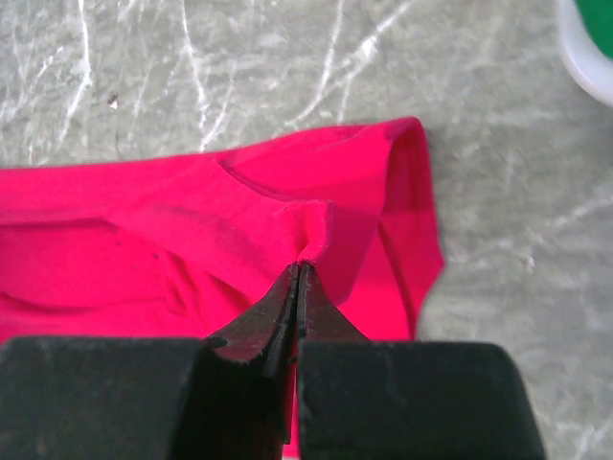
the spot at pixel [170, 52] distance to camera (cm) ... 32
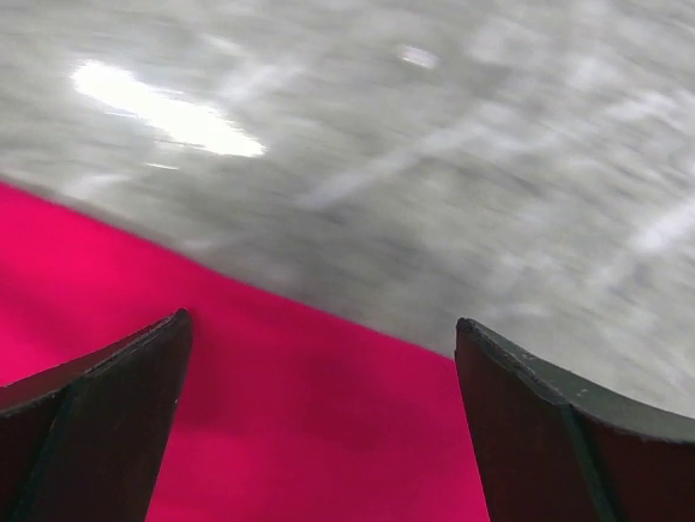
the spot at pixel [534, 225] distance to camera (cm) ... 19
